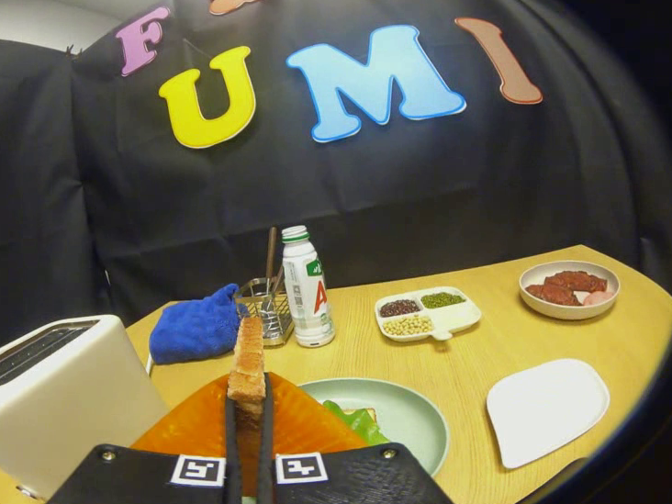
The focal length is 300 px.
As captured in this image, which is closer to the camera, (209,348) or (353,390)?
(353,390)

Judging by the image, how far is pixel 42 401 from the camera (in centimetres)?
9.6

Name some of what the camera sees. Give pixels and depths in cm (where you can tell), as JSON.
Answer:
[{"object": "pale green plate", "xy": [413, 416], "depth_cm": 24.9}, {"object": "toaster", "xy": [46, 394], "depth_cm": 10.2}, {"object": "orange mat", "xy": [197, 424], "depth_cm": 8.2}, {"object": "white tray", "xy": [546, 411]}, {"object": "leafy greens", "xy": [358, 420], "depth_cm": 21.1}]

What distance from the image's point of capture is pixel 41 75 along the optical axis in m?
0.517

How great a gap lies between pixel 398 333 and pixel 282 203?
0.418 meters

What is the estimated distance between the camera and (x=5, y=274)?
455 mm

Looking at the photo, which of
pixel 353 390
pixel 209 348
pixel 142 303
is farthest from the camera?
pixel 142 303

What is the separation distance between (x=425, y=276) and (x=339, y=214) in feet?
0.830

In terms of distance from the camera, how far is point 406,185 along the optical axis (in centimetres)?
60.7

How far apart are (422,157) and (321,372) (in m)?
0.496

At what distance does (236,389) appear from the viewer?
4.17 inches

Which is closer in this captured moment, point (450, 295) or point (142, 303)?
point (450, 295)

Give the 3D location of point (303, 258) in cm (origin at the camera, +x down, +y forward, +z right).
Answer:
(1.0, 41.6, -4.5)

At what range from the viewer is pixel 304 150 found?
635 mm

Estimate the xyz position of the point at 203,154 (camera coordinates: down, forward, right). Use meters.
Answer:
(-0.297, 0.689, -0.329)

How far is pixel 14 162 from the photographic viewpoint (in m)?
0.488

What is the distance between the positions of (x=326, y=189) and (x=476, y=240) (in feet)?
1.176

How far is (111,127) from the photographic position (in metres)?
0.714
